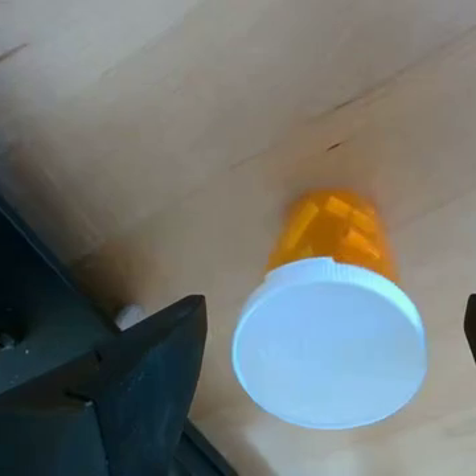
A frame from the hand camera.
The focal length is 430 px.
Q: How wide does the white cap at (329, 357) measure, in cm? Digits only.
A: 4.1
